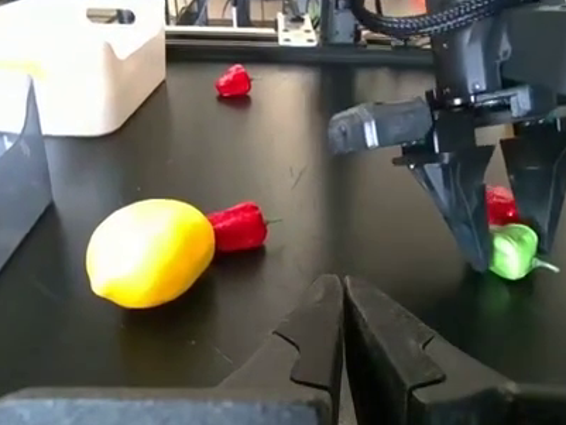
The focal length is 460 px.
Can you tell if point (316, 4) is closer to the camera than point (549, 318)? (Y/N) N
Can you tell if point (487, 370) is closer to the camera than point (404, 209)? (Y/N) Y
Can you tell if point (298, 340) is closer to the camera than point (227, 290)? (Y/N) Y
